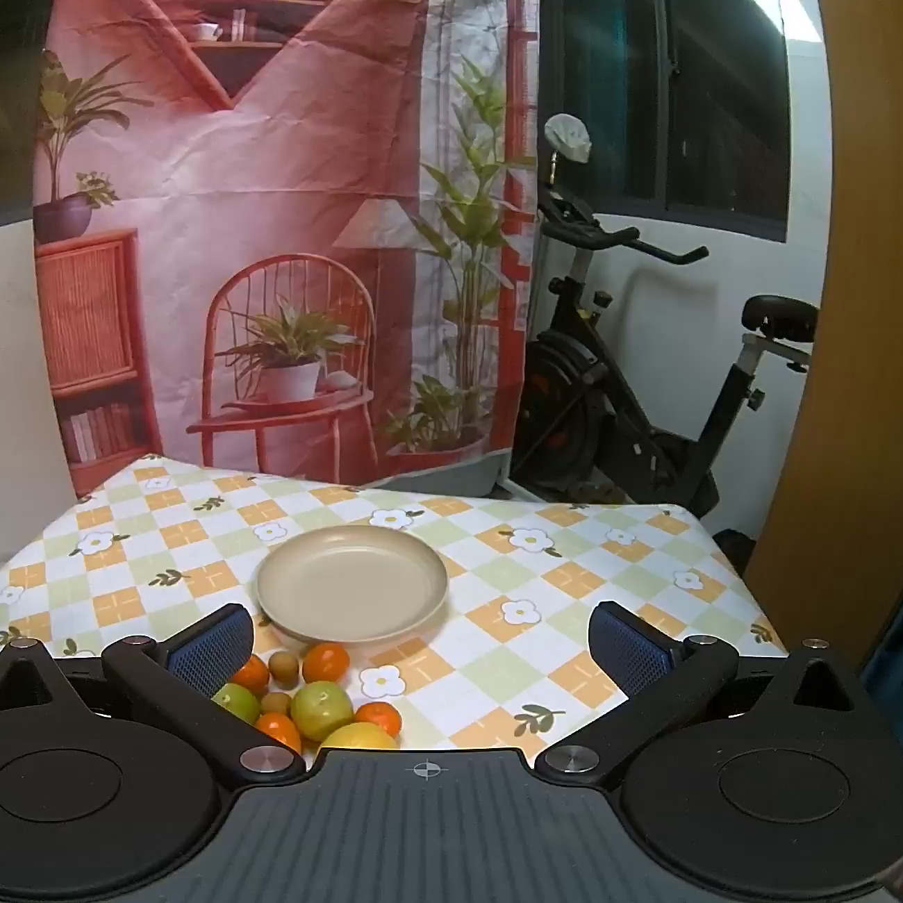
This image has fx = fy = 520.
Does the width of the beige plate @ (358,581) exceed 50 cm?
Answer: Nope.
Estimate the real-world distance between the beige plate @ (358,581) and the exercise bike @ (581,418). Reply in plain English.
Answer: roughly 112.6 cm
